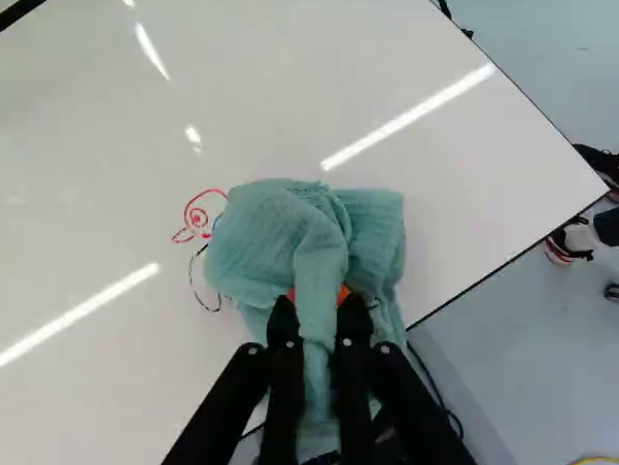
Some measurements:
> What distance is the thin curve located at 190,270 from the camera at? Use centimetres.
around 23.1 centimetres
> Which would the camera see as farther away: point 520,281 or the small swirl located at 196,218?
point 520,281
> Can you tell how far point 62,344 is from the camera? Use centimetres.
around 22.7 centimetres
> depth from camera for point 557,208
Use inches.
around 8.2 inches
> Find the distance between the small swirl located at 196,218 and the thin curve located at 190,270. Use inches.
around 2.0 inches
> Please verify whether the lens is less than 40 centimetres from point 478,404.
nope
